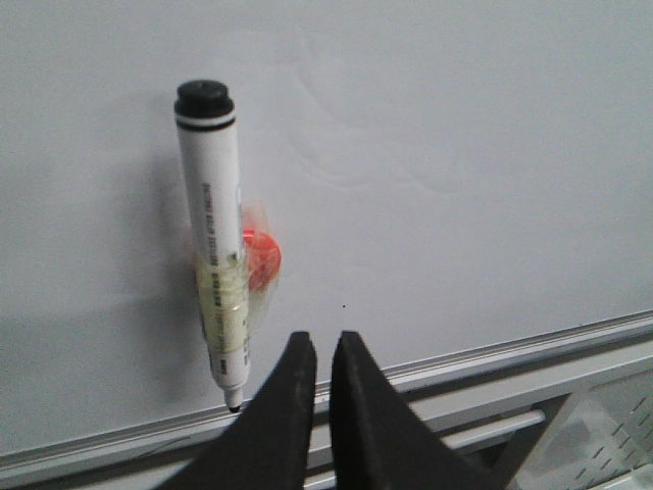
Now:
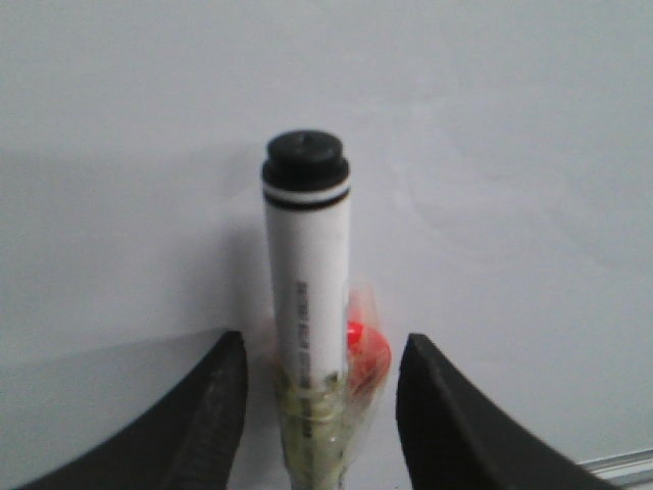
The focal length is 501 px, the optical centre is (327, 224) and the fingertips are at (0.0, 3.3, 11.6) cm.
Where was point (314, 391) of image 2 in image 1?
[220, 267]
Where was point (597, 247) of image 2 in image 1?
[424, 174]
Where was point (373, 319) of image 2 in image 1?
[265, 226]
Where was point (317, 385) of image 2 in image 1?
[223, 262]
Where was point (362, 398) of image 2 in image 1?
[260, 286]
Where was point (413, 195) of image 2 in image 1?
[287, 133]
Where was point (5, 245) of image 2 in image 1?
out of view
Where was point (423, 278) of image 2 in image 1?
[299, 195]
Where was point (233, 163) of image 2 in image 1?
[152, 106]
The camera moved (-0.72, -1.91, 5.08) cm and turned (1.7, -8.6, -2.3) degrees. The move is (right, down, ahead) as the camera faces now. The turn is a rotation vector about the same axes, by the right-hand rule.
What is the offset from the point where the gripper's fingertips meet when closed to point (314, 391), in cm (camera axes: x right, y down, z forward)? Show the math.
Match in image 1: (220, 267)
Lens distortion: small
Without the rotation = (220, 267) rotated by (-1.7, 8.6, 2.3) degrees = (295, 278)
Disparity in y = 278 − 391 = -113 px
Pixels from centre = 278 − 224 = 54 px
Depth = (focal length × move down − pixels from centre × move ahead) ÷ disparity = (501 × (-1.91) − 54 × 5.08) ÷ (-113) = (-956.91 − 274.32) ÷ (-113) = -1231.23 ÷ (-113) = 10.9 cm
Right of the camera = (x − centre x) × depth ÷ focal length = (314 − 327) × 10.9 ÷ 501 = -0.3 cm
Down from the camera = (y − centre y) × depth ÷ focal length = (391 − 224) × 10.9 ÷ 501 = 3.6 cm
Offset = (right, down, depth) − fingertips = (-0.3, 3.6, 10.9) − (0.0, 3.3, 11.6) = (-0.3, 0.3, -0.7) cm
Is that point where the fingertips would close? yes
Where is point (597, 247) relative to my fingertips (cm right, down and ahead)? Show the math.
Match in image 1: (424, 174)
Lens distortion: small
Without the rotation = (424, 174) rotated by (-1.7, 8.6, 2.3) degrees = (506, 193)
Disparity in x = 506 − 597 = -91 px
Pixels from centre = 506 − 327 = 179 px
Depth = (focal length × move right − pixels from centre × move ahead) ÷ disparity = (501 × (-0.72) − 179 × 5.08) ÷ (-91) = (-360.72 − 909.32) ÷ (-91) = -1270.04 ÷ (-91) = 14.0 cm
Right of the camera = (x − centre x) × depth ÷ focal length = (597 − 327) × 14.0 ÷ 501 = 7.5 cm
Down from the camera = (y − centre y) × depth ÷ focal length = (247 − 224) × 14.0 ÷ 501 = 0.6 cm
Offset = (right, down, depth) − fingertips = (7.5, 0.6, 14.0) − (0.0, 3.3, 11.6) = (7.5, -2.7, 2.4) cm
Is that point where the fingertips would close? no
